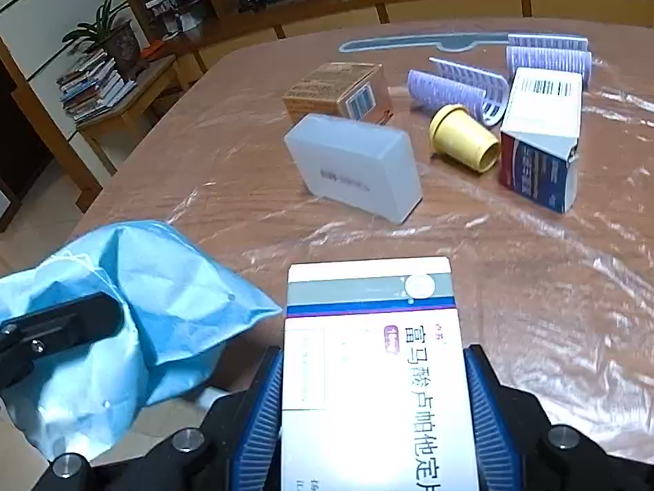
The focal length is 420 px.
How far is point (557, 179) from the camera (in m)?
0.206
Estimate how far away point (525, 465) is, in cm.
6.9
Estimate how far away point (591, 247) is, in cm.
20.5
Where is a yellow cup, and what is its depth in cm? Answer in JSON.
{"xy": [456, 134], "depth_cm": 24.7}
